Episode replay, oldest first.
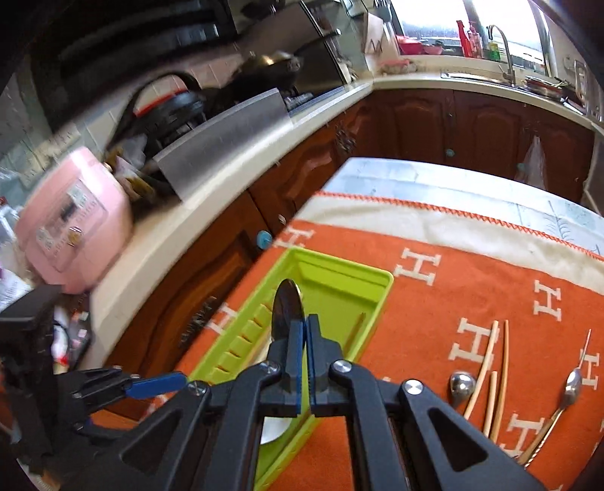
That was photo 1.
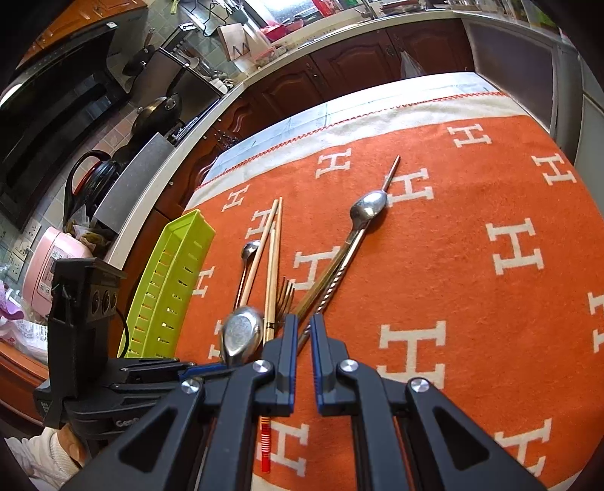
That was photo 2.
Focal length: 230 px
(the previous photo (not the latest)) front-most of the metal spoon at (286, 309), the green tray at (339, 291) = metal spoon
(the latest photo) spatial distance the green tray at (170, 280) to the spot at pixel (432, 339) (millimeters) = 287
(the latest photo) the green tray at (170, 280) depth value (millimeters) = 259
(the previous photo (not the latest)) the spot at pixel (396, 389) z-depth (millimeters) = 70
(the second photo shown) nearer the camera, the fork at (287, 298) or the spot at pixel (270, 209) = fork at (287, 298)
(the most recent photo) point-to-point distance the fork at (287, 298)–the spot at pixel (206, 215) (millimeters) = 272
